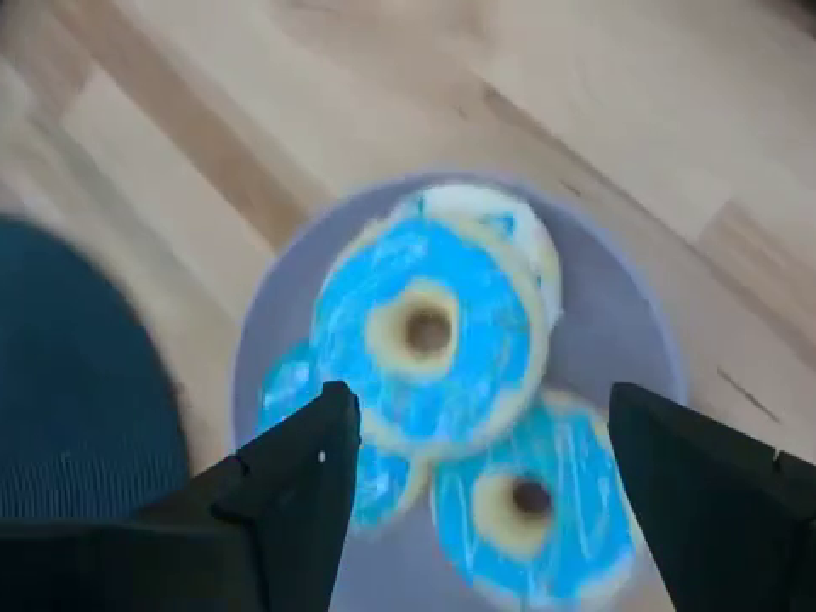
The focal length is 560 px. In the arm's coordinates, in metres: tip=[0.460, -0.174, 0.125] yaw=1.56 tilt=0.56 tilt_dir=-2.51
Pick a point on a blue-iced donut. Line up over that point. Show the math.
Blue-iced donut: pixel (536, 526)
Going straight down, the gripper lands at: (544, 387)
Offset right in the picture ≈ -0.006 m
Offset up in the picture ≈ -0.050 m
Picture right, in the arm's axes = (cos(yaw), sin(yaw)) = (cos(1.56), sin(1.56)) = (0.011, 1.000)
Picture up, in the arm's axes = (-sin(yaw), cos(yaw)) = (-1.000, 0.011)
Move = offset right · picture right + offset up · picture up = -0.006 · (0.011, 1.000) + (-0.050) · (-1.000, 0.011) = (0.050, -0.007) m
New position = tip + move = (0.460, -0.174) + (0.050, -0.007) = (0.510, -0.181) m
Distance to move = √(0.050² + (-0.007)²) = 0.050 m
Lined up before moving (within 0.02 m)? 0.050 ≥ 0.02, so no
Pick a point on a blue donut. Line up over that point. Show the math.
Blue donut: pixel (425, 264)
Going straight down, the gripper lands at: (544, 387)
Offset right in the picture ≈ -0.034 m
Offset up in the picture ≈ 0.039 m
Picture right, in the arm's axes = (cos(yaw), sin(yaw)) = (cos(1.56), sin(1.56)) = (0.011, 1.000)
Picture up, in the arm's axes = (-sin(yaw), cos(yaw)) = (-1.000, 0.011)
Move = offset right · picture right + offset up · picture up = -0.034 · (0.011, 1.000) + 0.039 · (-1.000, 0.011) = (-0.039, -0.034) m
New position = tip + move = (0.460, -0.174) + (-0.039, -0.034) = (0.421, -0.208) m
Distance to move = √((-0.039)² + (-0.034)²) = 0.052 m
Lined up before moving (within 0.02 m)? 0.052 ≥ 0.02, so no
